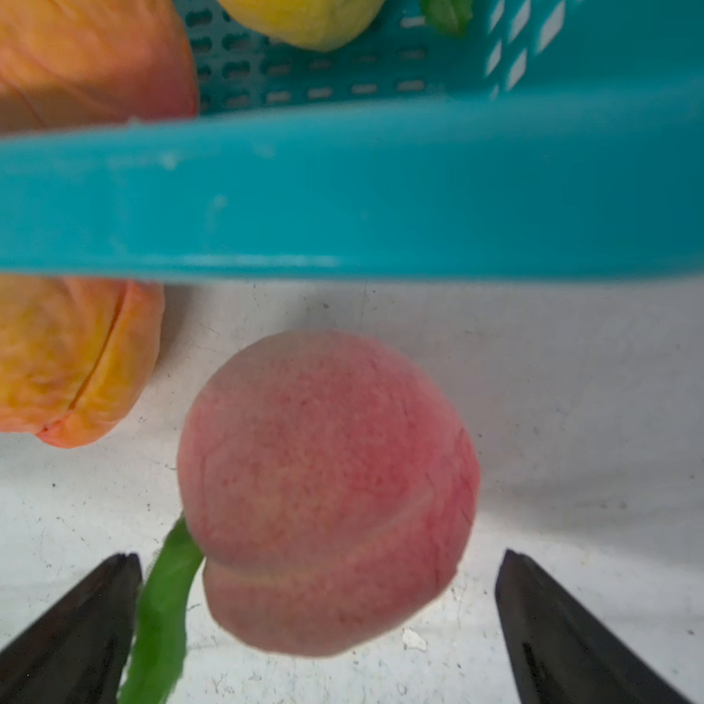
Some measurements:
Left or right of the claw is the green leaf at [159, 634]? left
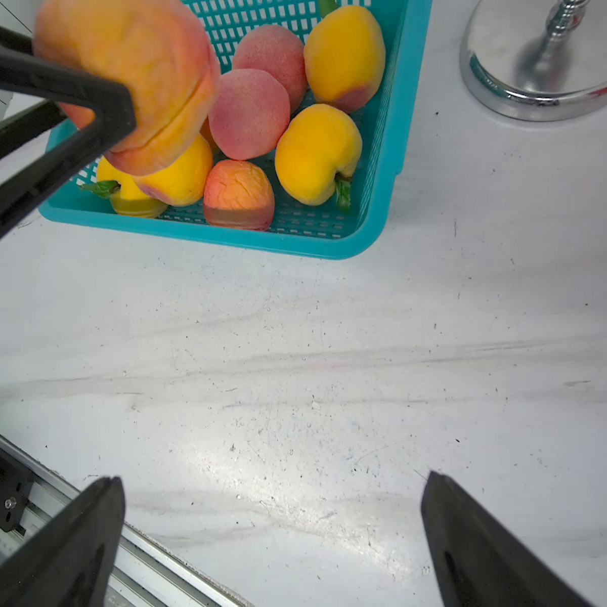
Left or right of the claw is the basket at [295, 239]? right
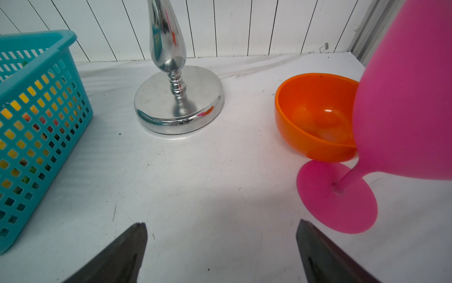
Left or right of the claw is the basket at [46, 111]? left
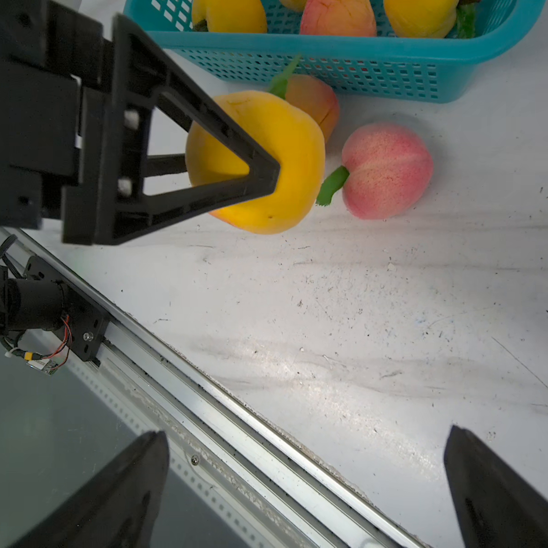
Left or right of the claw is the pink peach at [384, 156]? right
